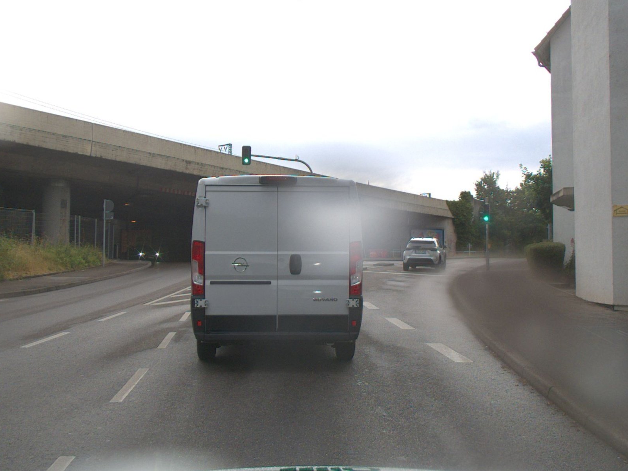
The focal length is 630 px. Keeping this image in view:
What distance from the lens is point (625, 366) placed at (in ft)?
23.6

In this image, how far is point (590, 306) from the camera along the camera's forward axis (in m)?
13.0

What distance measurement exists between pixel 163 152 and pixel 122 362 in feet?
105

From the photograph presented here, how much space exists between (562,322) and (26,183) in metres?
36.3

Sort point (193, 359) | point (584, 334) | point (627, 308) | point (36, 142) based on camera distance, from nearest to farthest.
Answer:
point (193, 359) < point (584, 334) < point (627, 308) < point (36, 142)

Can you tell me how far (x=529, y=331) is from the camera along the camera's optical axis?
9.91 metres

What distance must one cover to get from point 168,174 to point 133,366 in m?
34.3

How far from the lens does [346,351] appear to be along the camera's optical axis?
23.8ft

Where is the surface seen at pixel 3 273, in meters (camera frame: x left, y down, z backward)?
(9.96, 1.16, -20.07)

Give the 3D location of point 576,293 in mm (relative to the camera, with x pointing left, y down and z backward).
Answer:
(-6410, 1352, -15650)

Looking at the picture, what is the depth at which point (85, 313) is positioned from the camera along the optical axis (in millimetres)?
12927

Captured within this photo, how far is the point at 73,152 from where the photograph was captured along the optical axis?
110 feet

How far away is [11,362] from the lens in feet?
25.4

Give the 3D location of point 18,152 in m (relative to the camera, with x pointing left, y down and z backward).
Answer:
(15.72, -4.18, -33.24)

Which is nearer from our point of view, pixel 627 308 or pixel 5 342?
pixel 5 342

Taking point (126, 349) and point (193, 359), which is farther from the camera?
point (126, 349)

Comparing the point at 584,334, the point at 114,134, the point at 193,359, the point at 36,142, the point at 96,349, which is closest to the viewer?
the point at 193,359

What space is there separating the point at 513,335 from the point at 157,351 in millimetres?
5198

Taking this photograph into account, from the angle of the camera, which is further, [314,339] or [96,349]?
[96,349]

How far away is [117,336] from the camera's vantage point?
9.78m

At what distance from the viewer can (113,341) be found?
30.9 feet

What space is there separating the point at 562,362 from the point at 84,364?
225 inches

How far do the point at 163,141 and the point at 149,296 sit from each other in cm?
2333
